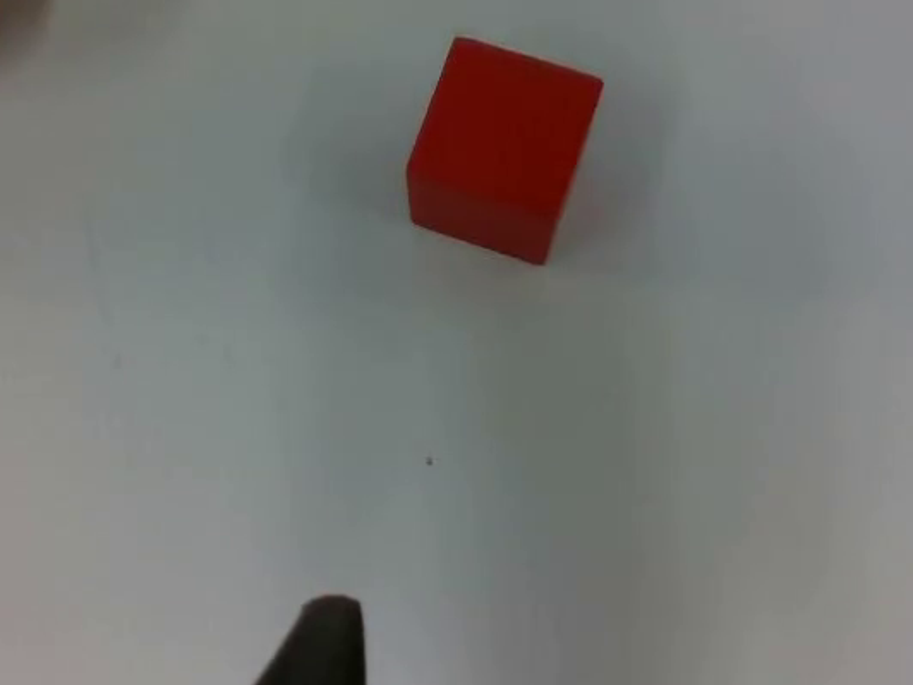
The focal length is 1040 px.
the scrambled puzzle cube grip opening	not in frame
